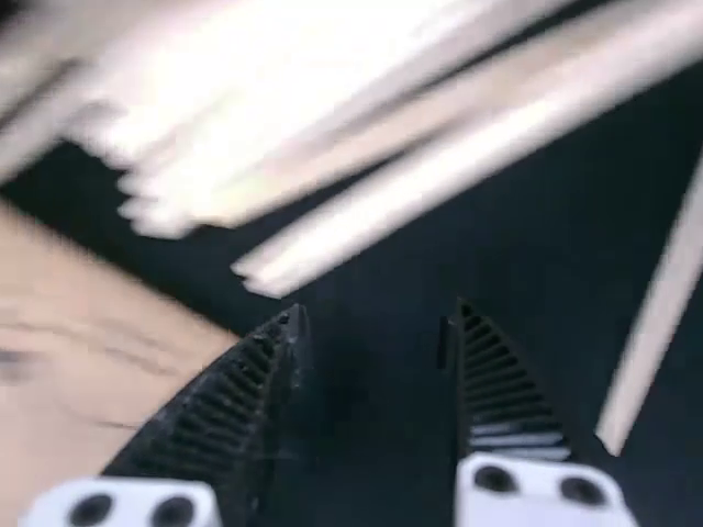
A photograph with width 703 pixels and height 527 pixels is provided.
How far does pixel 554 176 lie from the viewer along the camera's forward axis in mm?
171

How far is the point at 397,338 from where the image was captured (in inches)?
6.99

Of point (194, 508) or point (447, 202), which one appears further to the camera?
point (447, 202)

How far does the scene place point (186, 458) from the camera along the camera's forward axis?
86 mm

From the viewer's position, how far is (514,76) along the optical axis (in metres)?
0.161

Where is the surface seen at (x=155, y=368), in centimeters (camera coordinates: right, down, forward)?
(-6.4, 3.8, 17.0)

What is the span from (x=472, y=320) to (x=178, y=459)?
0.245 ft

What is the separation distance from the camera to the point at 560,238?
7.00 inches

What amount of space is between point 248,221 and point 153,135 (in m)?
0.037

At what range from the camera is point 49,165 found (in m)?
0.146

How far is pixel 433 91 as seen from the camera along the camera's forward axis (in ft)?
0.515

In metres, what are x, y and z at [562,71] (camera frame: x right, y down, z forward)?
(0.071, -0.060, 0.163)

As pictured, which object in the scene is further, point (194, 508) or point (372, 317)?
point (372, 317)

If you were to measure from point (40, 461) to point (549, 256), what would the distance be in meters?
0.189

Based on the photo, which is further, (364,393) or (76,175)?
(364,393)

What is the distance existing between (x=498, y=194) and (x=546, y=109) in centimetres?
3.2

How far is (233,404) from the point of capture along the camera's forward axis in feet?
0.323

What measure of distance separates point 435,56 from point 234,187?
0.074m

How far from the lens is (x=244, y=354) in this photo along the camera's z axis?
11.5 centimetres

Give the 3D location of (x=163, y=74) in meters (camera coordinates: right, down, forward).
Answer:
(-0.052, -0.052, 0.142)

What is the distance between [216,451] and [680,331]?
0.636 ft

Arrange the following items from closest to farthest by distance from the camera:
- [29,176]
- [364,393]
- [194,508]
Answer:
[194,508]
[29,176]
[364,393]

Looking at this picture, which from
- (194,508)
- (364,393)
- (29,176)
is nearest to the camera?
(194,508)
